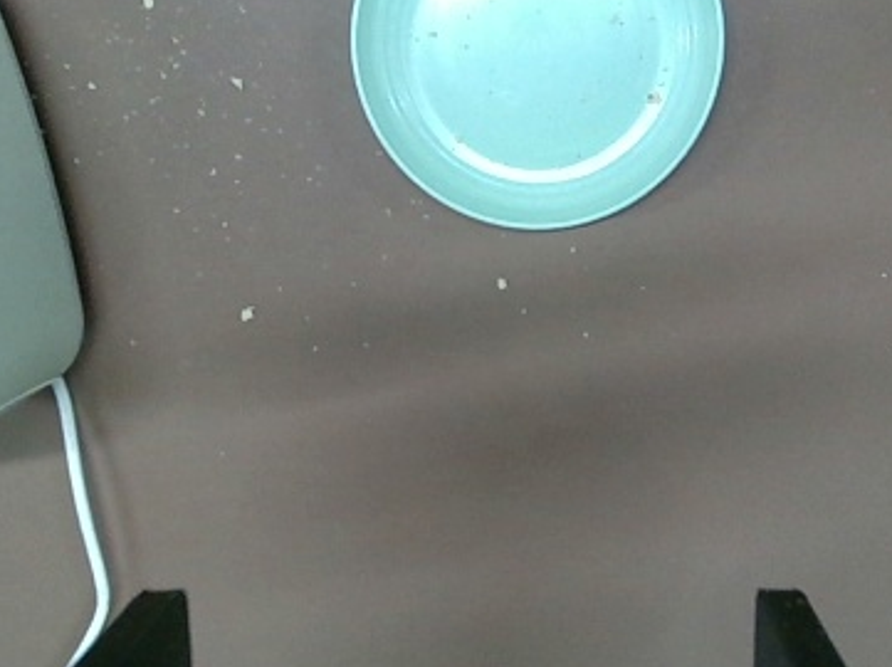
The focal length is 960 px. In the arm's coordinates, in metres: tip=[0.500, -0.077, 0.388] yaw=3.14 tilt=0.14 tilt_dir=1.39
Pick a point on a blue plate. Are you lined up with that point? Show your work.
Blue plate: at (537, 8)
Going straight down, the gripper lands at: (534, 203)
Gap right in the image ≈ 0.004 m
Gap up in the image ≈ 0.107 m
Image right, in the arm's axes = (cos(yaw), sin(yaw)) = (cos(3.14), sin(3.14)) = (-1.000, 0.002)
Image up, in the arm's axes = (-sin(yaw), cos(yaw)) = (-0.002, -1.000)
Move = gap right · image right + gap up · image up = 0.004 · (-1.000, 0.002) + 0.107 · (-0.002, -1.000) = (-0.004, -0.107) m
Goal = tip + move = (0.500, -0.077) + (-0.004, -0.107) = (0.496, -0.184) m
Distance to move = √((-0.004)² + (-0.107)²) = 0.107 m
Lined up (within 0.02 m)? 0.107 ≥ 0.02, so no
